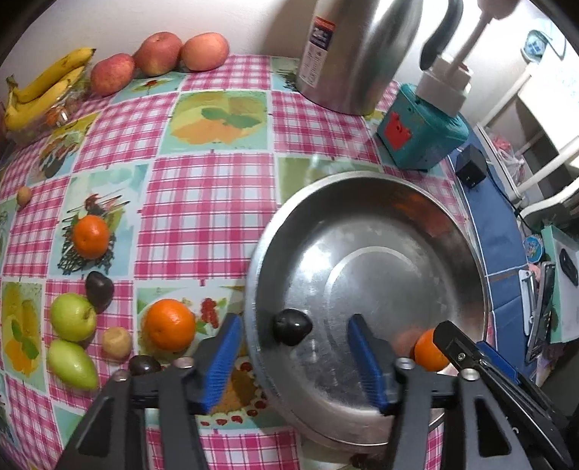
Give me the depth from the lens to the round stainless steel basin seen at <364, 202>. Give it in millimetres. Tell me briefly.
That's 205 millimeters.
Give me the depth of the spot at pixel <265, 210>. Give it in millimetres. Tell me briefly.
That's 200 millimeters.
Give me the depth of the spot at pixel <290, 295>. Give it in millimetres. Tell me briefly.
That's 174 millimeters.
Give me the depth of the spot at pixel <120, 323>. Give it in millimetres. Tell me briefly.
That's 142 millimeters.
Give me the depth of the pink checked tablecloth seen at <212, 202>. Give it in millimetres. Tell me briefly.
That's 195 millimeters.
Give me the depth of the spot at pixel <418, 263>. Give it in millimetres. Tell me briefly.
That's 207 millimeters.
